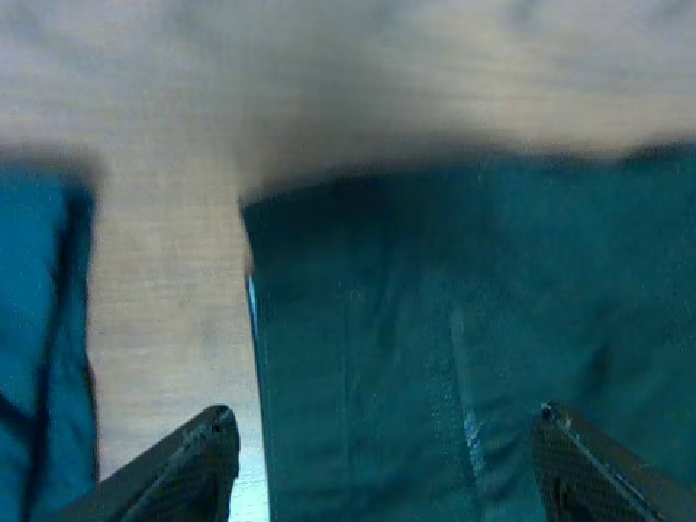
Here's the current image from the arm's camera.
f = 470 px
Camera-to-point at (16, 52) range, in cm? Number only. 26.2
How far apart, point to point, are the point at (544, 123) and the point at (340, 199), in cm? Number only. 13.5
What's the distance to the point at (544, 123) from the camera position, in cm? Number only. 27.9
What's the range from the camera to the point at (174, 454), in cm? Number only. 7.2
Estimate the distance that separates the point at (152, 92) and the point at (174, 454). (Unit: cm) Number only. 24.1
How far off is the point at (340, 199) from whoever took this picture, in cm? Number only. 26.3
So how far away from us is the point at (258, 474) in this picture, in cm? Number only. 24.1
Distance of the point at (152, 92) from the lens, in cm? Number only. 26.4
